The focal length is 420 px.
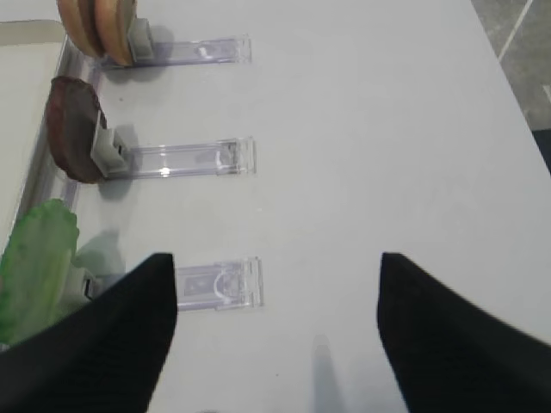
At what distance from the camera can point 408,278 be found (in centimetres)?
10.0

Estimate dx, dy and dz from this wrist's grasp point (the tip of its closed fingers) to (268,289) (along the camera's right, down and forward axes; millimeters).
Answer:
(-7, 52, 214)

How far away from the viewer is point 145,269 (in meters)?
0.105

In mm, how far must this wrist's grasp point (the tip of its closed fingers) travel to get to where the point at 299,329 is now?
213

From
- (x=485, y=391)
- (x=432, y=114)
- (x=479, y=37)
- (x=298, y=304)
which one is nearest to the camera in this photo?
(x=485, y=391)

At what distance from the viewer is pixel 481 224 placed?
14.37 inches

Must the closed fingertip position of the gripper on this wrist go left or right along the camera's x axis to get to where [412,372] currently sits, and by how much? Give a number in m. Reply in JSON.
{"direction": "right", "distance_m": 0.031}

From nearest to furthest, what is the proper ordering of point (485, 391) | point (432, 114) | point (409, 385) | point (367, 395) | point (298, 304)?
point (485, 391) < point (409, 385) < point (367, 395) < point (298, 304) < point (432, 114)

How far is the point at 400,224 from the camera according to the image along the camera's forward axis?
1.198ft

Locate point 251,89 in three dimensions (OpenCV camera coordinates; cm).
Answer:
(-2.8, -11.1, 45.1)

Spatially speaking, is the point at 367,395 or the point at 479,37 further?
the point at 479,37

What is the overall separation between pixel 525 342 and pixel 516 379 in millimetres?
17

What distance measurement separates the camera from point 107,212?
375 mm

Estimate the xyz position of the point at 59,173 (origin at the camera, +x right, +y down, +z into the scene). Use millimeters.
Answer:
(-204, -19, 396)

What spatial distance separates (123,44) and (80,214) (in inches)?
6.83

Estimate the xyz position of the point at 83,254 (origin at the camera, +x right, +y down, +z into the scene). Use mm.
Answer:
(-163, 51, 355)

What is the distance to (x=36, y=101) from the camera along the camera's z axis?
1.460 feet

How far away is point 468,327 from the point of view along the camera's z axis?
7.9cm

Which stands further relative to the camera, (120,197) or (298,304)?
(120,197)

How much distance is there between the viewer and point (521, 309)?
32.7 cm

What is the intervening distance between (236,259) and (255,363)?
0.083 m

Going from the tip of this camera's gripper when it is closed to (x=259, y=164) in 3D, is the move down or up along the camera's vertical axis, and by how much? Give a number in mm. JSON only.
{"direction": "up", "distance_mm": 52}

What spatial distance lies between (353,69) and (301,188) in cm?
16.6

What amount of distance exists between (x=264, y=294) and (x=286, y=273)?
0.025 m

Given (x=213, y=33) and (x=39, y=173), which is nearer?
(x=39, y=173)

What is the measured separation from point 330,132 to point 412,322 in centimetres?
33.6

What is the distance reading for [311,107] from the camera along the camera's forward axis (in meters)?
0.437
